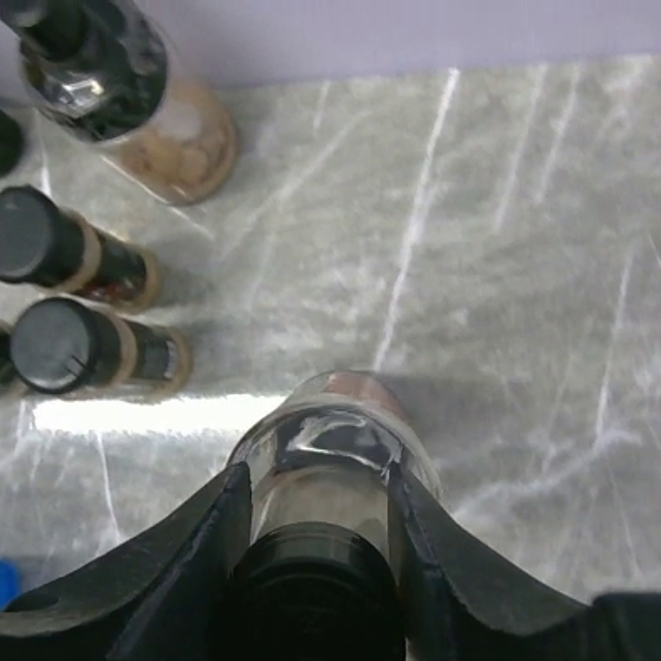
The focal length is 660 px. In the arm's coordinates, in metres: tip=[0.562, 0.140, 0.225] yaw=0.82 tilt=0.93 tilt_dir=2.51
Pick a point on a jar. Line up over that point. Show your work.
Jar: at (104, 76)
Going straight down, the gripper lands at: (315, 481)
Error right in the picture ~ -0.104 m
Error up in the picture ~ 0.151 m
Picture right, in the arm's axes = (cos(yaw), sin(yaw)) = (cos(0.82), sin(0.82)) = (0.682, 0.731)
Picture up, in the arm's axes = (-sin(yaw), cos(yaw)) = (-0.731, 0.682)
Move = error right * picture right + error up * picture up = -0.104 * (0.682, 0.731) + 0.151 * (-0.731, 0.682) = (-0.181, 0.027) m
Goal = tip + move = (0.562, 0.140) + (-0.181, 0.027) = (0.381, 0.167) m
Distance to move = sqrt((-0.181)**2 + 0.027**2) = 0.183 m
Lined up before the move (within 0.02 m)? 0.183 >= 0.02, so no
